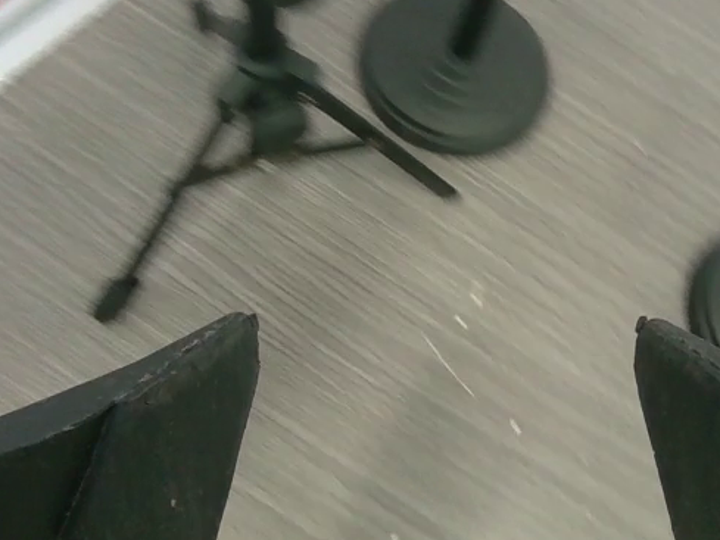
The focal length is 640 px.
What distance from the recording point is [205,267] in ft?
0.996

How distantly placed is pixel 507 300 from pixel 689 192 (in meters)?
0.141

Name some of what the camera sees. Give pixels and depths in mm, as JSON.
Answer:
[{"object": "tripod stand", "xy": [259, 122], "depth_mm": 246}]

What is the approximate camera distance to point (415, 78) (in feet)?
1.109

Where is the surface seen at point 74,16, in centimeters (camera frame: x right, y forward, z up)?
(-14.5, 34.7, 13.1)

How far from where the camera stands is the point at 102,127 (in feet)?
1.061

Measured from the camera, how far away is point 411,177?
13.10 inches

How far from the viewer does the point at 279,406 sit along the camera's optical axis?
0.284 m

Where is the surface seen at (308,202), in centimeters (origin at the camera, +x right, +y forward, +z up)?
(-2.4, 32.1, 3.4)

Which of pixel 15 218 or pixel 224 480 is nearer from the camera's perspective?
pixel 224 480

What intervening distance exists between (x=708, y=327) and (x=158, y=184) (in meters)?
0.283

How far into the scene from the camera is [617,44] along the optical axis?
0.388 m

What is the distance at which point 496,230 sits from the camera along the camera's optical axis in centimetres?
32.8

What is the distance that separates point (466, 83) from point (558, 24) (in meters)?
0.099

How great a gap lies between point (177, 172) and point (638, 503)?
269 mm

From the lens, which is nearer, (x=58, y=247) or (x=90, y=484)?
(x=90, y=484)

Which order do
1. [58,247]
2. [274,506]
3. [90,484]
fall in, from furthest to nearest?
[58,247]
[274,506]
[90,484]

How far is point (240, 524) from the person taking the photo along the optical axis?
0.266 metres
